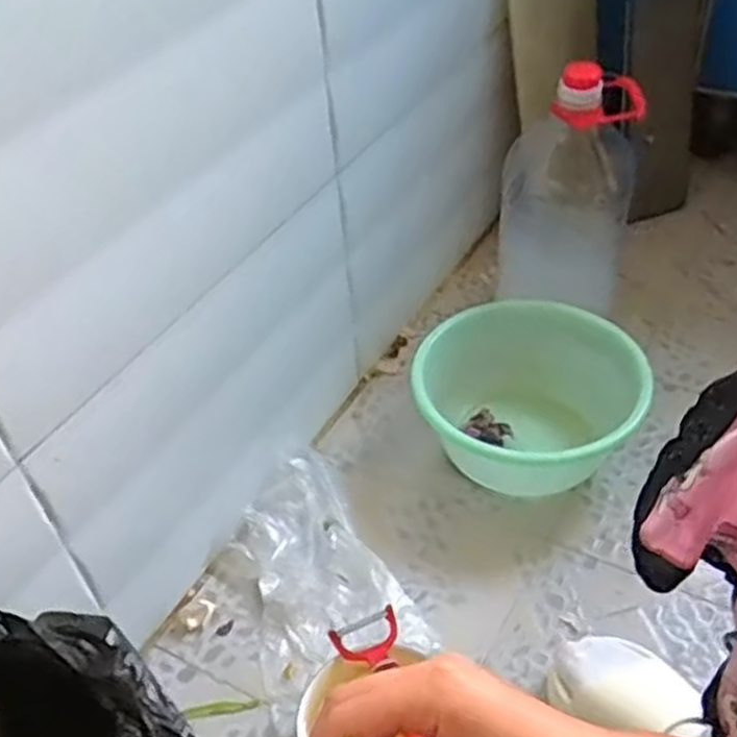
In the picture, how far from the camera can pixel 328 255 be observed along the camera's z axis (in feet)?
3.196

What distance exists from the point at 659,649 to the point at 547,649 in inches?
4.48

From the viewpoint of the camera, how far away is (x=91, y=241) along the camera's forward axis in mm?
907

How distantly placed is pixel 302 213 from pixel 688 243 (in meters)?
0.798

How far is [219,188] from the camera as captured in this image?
90.9 cm

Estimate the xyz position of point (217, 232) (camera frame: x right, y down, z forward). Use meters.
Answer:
(-0.163, -0.144, 0.931)

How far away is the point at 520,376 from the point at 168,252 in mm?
446

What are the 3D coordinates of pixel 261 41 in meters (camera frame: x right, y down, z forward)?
(-0.100, -0.303, 0.825)

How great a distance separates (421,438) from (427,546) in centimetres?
15.7

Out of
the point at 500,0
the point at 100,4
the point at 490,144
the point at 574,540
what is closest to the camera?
the point at 100,4

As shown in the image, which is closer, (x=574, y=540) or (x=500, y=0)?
(x=574, y=540)

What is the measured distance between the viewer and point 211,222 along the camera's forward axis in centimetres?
92.6

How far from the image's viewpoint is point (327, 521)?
3.008 ft

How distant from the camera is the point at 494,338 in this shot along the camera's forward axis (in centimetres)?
103.4

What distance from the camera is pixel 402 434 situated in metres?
1.042

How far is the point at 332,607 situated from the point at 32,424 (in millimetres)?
373

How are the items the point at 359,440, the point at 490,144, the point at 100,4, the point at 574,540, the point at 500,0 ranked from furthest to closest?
the point at 490,144
the point at 500,0
the point at 359,440
the point at 574,540
the point at 100,4

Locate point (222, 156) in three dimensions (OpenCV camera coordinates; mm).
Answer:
(-149, -214, 891)

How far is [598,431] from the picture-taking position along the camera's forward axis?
1052mm

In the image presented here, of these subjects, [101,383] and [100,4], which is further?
[101,383]

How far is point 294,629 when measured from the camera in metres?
0.833

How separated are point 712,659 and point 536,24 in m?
0.907

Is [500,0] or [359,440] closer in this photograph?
[359,440]
